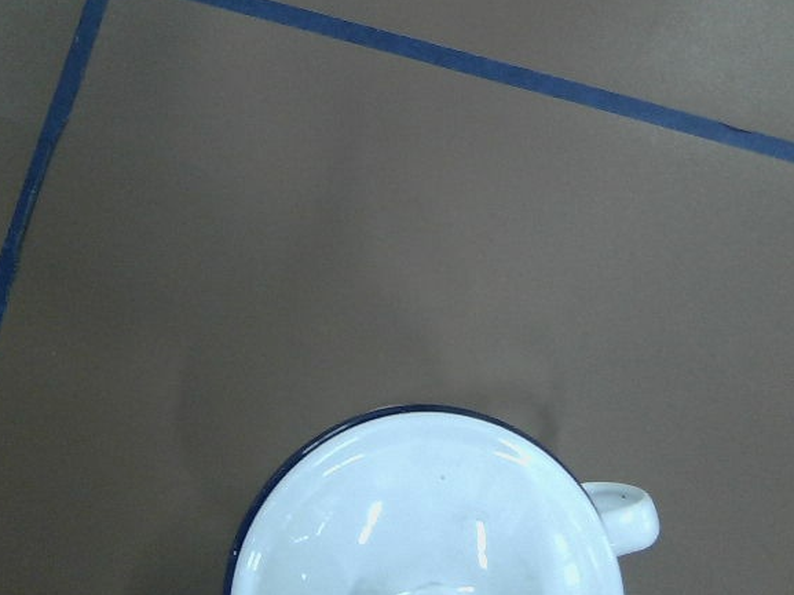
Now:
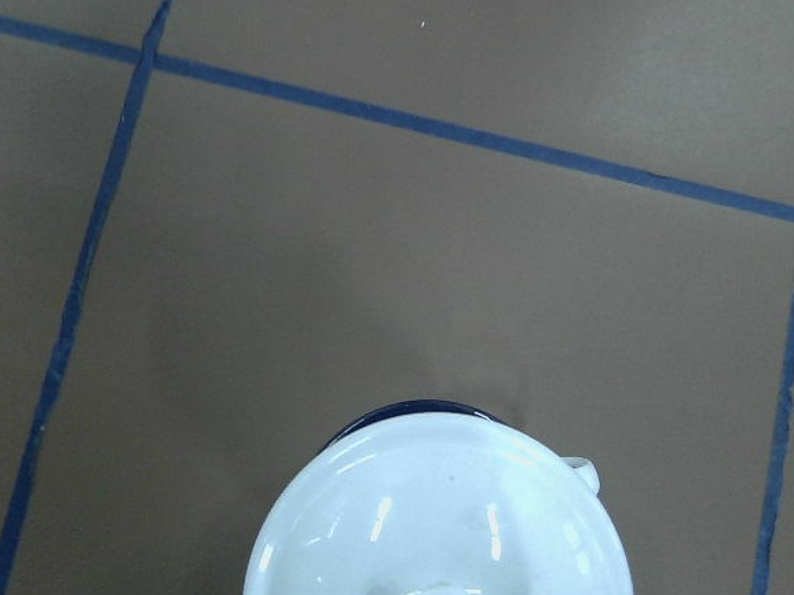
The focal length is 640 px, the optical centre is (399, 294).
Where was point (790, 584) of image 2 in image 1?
out of view
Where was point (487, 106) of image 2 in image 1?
[526, 37]
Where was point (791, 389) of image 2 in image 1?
out of view
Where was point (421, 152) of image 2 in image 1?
[442, 91]
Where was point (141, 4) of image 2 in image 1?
out of view
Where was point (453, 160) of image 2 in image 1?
[481, 102]
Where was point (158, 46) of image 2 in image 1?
out of view
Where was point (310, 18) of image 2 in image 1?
out of view
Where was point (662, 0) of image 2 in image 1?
out of view
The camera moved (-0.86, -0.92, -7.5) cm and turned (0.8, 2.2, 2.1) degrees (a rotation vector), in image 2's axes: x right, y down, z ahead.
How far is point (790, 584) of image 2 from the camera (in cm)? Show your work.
In image 1: out of view, so can't triangulate
Depth by eye: about 37.0 cm
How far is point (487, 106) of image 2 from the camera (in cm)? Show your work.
In image 1: (526, 37)
Lens distortion: small
Corrected for the turn = (526, 37) rotated by (-0.8, -2.2, -2.1) degrees = (491, 45)
Parallax in y = 45 - 106 = -61 px
Pixels from centre = 45 - 294 = -249 px
Depth = (focal length * move down - pixels from centre * move ahead) / parallax = (640 * (-0.92) - (-249) * (-7.5)) / (-61) = (-588.8 - 1867.5) / (-61) = -2456.3 / (-61) = 40.3 cm
